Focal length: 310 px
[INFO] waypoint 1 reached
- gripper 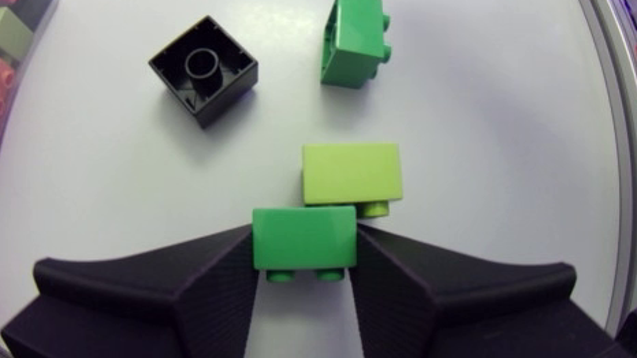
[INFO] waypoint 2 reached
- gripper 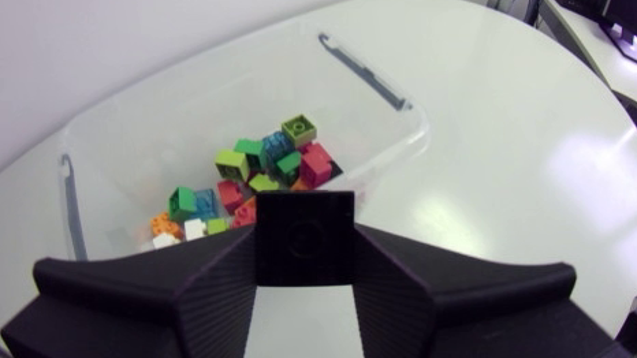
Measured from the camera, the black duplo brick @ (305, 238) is 10.0 cm away.
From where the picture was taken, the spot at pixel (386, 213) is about 37.4 cm away.
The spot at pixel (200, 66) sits 26.4 cm from the camera.
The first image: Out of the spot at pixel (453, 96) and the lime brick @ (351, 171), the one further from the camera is the spot at pixel (453, 96).
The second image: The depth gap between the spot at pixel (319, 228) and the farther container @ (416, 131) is 11.3 cm.
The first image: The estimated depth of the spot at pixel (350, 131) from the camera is 13.5 cm.
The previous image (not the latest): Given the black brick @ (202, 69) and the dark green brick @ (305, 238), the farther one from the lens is the black brick.
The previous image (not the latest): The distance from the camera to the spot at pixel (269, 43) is 13.3 cm.
